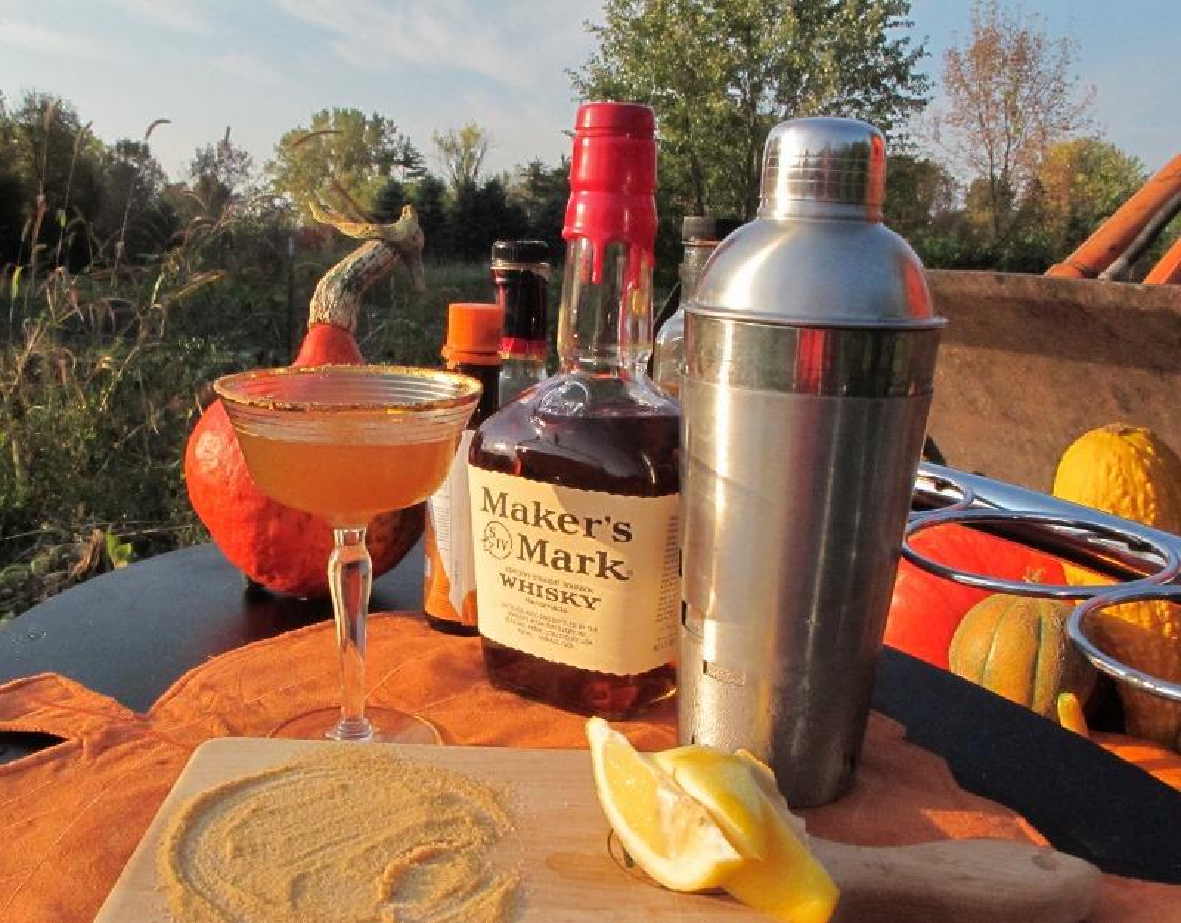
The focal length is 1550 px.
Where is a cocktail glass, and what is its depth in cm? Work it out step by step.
Location: (347, 486)
Endpoints: (344, 365), (359, 740)
Size in the image = √((359 − 344)² + (740 − 365)²) = 375 px
Real size ≈ 14.8 cm
Depth = focal length × real size / size in the image = 1550 × 14.8 / 375 = 61.2 cm
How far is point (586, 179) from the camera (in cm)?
60.3
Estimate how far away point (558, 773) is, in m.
0.58
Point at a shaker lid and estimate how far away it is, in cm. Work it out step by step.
Location: (818, 239)
Endpoints: (803, 325), (842, 118)
Size in the image = √((842 − 803)² + (325 − 118)²) = 211 px
Real size ≈ 7.2 cm
Depth = focal length × real size / size in the image = 1550 × 7.2 / 211 = 52.9 cm
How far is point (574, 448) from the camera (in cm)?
62.9
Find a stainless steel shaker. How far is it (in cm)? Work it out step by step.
Location: (802, 455)
Endpoints: (790, 804), (831, 118)
Size in the image = √((831 − 790)² + (804 − 118)²) = 687 px
Real size ≈ 24.0 cm
Depth = focal length × real size / size in the image = 1550 × 24.0 / 687 = 54.1 cm
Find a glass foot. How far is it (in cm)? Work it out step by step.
Location: (377, 727)
Endpoints: (275, 728), (437, 730)
Size in the image = √((437 − 275)² + (730 − 728)²) = 162 px
Real size ≈ 6.8 cm
Depth = focal length × real size / size in the image = 1550 × 6.8 / 162 = 65.1 cm
